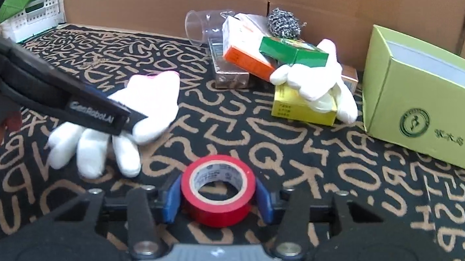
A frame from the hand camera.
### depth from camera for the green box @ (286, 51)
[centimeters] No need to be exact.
25 cm.

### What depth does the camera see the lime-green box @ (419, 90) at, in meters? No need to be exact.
0.16 m.

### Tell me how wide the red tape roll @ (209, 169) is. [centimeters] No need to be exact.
4 cm.

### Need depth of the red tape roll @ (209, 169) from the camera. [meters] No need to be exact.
0.14 m.

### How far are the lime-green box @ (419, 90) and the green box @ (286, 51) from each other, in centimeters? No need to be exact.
15 cm.

